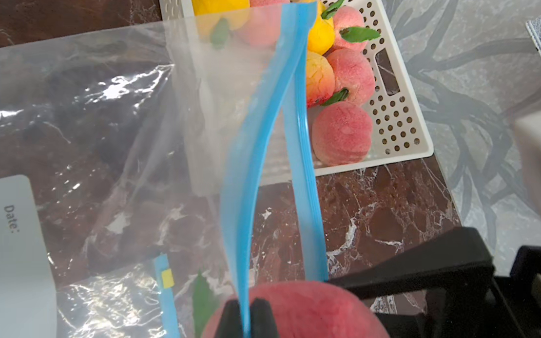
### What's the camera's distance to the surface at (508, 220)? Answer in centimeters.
Approximately 64.2 centimeters.

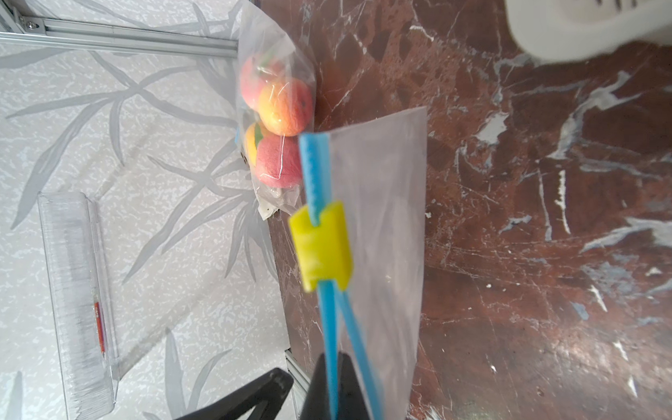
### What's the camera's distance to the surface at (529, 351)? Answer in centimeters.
Approximately 17.5 centimeters.

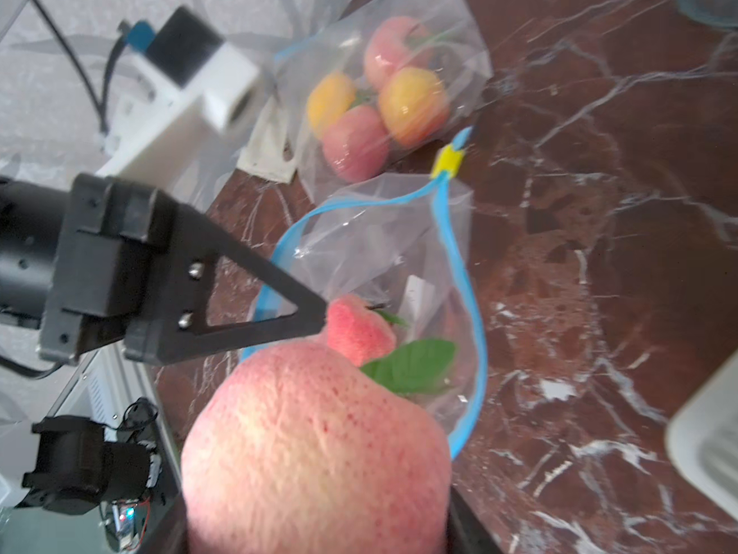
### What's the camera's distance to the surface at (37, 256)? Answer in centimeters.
Approximately 13.6 centimeters.

